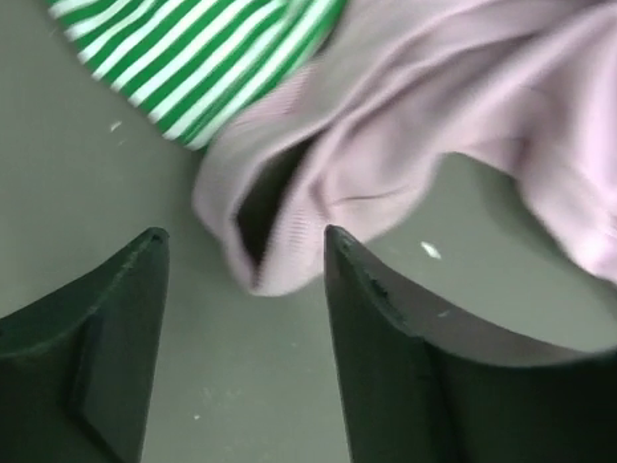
fingertip plane to the ribbed pink cloth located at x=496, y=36 = 99 millimeters
the ribbed pink cloth left-right relation to gripper = right
